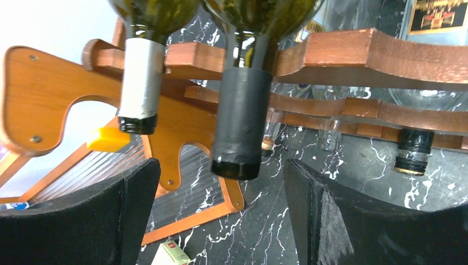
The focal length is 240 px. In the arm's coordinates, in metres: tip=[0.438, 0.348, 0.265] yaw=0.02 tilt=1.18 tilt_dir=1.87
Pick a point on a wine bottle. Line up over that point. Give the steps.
Wine bottle: at (153, 17)
Going straight down, the gripper lands at: (321, 176)
Gap right in the picture ≈ -0.038 m
Gap up in the picture ≈ 0.103 m
Picture right, in the arm's axes = (cos(yaw), sin(yaw)) = (cos(0.02), sin(0.02)) = (1.000, 0.020)
Picture up, in the arm's axes = (-sin(yaw), cos(yaw)) = (-0.020, 1.000)
Move = gap right × picture right + gap up × picture up = -0.038 × (1.000, 0.020) + 0.103 × (-0.020, 1.000) = (-0.040, 0.102) m
Target = tip + move = (0.438, 0.348) + (-0.040, 0.102) = (0.398, 0.450) m
Distance to move = √((-0.040)² + 0.102²) = 0.110 m
Lined up to begin with (within 0.02 m)? 0.110 ≥ 0.02, so no
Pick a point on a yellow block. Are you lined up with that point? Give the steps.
Yellow block: at (109, 140)
Going straight down, the gripper lands at: (321, 176)
Gap right in the picture ≈ -0.219 m
Gap up in the picture ≈ 0.048 m
Picture right, in the arm's axes = (cos(yaw), sin(yaw)) = (cos(0.02), sin(0.02)) = (1.000, 0.020)
Picture up, in the arm's axes = (-sin(yaw), cos(yaw)) = (-0.020, 1.000)
Move = gap right × picture right + gap up × picture up = -0.219 × (1.000, 0.020) + 0.048 × (-0.020, 1.000) = (-0.220, 0.044) m
Target = tip + move = (0.438, 0.348) + (-0.220, 0.044) = (0.218, 0.392) m
Distance to move = √((-0.220)² + 0.044²) = 0.224 m
Lined up (within 0.02 m)? 0.224 ≥ 0.02, so no
